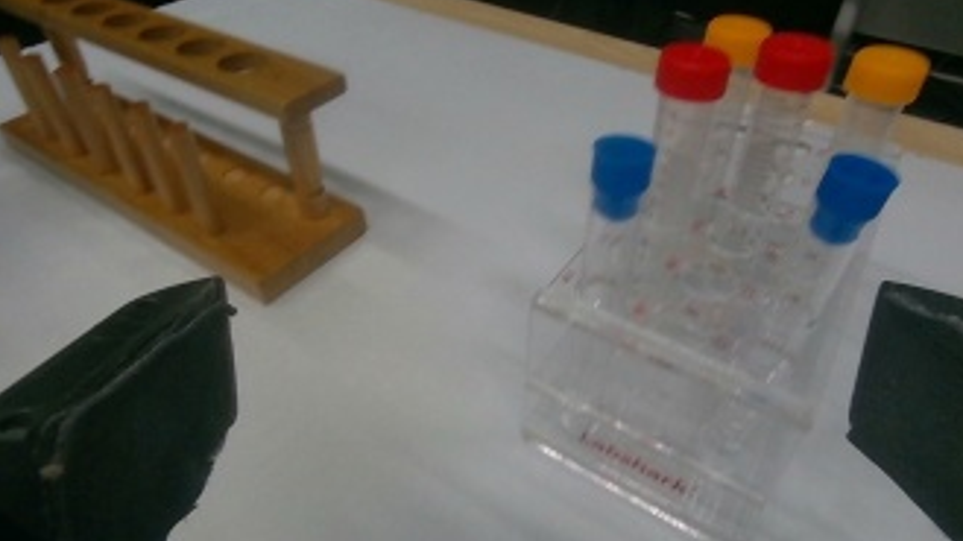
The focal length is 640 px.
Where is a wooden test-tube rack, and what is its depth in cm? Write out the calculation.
Pixel: (256, 217)
Edges: (140, 221), (206, 30)
Size in the image = √((206 − 140)² + (221 − 30)²) = 202 px
True size ≈ 9.8 cm
Depth = focal length × true size / size in the image = 640 × 9.8 / 202 = 31.0 cm
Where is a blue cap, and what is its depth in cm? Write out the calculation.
Pixel: (859, 185)
Edges: (820, 238), (873, 158)
Size in the image = √((873 − 820)² + (238 − 158)²) = 96 px
True size ≈ 2.3 cm
Depth = focal length × true size / size in the image = 640 × 2.3 / 96 = 15.3 cm
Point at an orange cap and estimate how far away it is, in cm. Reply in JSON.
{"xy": [888, 68], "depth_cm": 19.2}
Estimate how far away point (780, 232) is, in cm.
21.4
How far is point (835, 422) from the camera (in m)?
0.238
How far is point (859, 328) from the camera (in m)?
0.276
